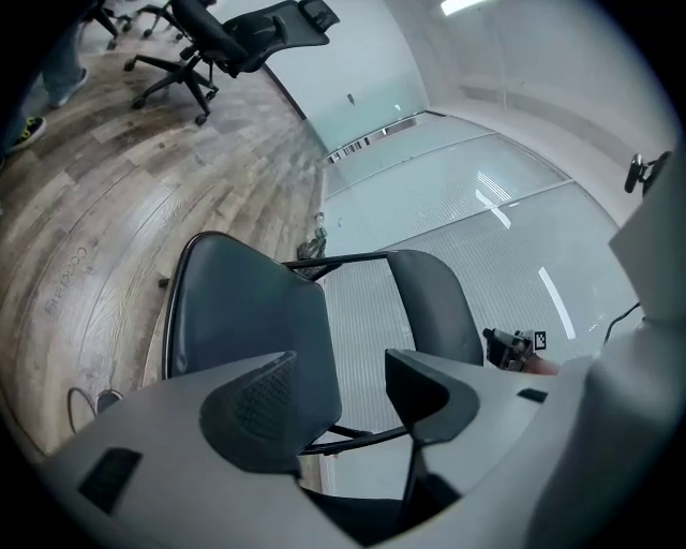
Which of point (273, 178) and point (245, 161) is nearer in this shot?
point (245, 161)

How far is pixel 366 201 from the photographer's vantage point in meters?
1.531

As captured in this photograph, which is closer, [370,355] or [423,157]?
[370,355]

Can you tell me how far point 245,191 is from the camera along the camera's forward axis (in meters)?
0.856

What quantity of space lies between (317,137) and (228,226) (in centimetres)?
359.4

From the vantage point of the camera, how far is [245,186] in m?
0.863

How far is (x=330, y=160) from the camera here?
3367mm

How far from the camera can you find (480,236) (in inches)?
32.37

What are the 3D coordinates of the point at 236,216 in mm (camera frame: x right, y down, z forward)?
(-584, -322, 754)

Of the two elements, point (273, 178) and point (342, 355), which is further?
point (273, 178)

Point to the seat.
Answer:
[252,312]

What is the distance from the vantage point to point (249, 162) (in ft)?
3.053

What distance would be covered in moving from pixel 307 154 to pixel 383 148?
116.2 cm

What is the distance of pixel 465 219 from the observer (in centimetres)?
92.4

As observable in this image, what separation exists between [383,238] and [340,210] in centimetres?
72.3

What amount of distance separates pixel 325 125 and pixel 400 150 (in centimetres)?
213.3

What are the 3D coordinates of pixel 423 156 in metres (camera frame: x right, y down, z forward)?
(0.914, -1.367, 1.489)

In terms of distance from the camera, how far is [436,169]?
4.214ft
